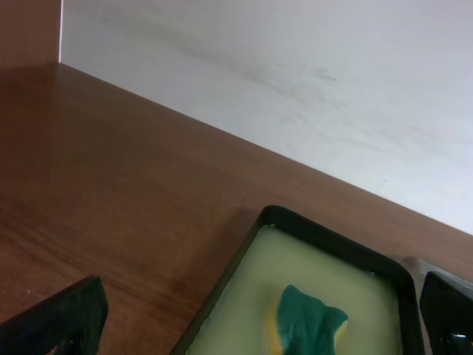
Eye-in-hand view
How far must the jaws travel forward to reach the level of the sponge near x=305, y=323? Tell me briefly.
Roughly 5.1 inches ahead of the tips.
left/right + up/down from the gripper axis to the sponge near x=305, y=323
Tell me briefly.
You'd move 1.4 inches to the right and 6.7 inches down.
